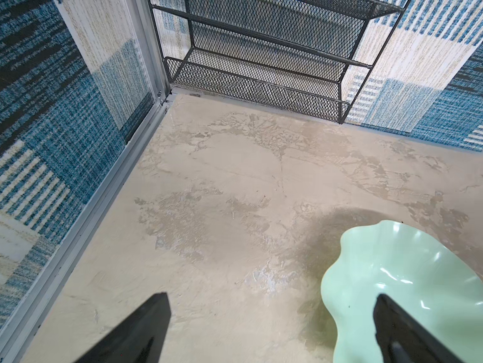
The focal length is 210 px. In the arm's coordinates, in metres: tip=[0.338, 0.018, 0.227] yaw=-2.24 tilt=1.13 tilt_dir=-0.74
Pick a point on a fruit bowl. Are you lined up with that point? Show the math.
Fruit bowl: pixel (394, 261)
Spot straight below the gripper: (245, 342)
Gap right in the picture: about 0.216 m
Gap up in the picture: about 0.092 m
Picture right, in the arm's axes = (cos(yaw), sin(yaw)) = (cos(-2.24), sin(-2.24)) = (-0.620, -0.784)
Picture up, in the arm's axes = (-sin(yaw), cos(yaw)) = (0.784, -0.620)
Move = gap right * picture right + gap up * picture up = 0.216 * (-0.620, -0.784) + 0.092 * (0.784, -0.620) = (-0.062, -0.226) m
New position = tip + move = (0.338, 0.018) + (-0.062, -0.226) = (0.276, -0.208) m
Distance to move = sqrt((-0.062)^2 + (-0.226)^2) = 0.234 m
Lined up (within 0.02 m)? 0.234 >= 0.02, so no
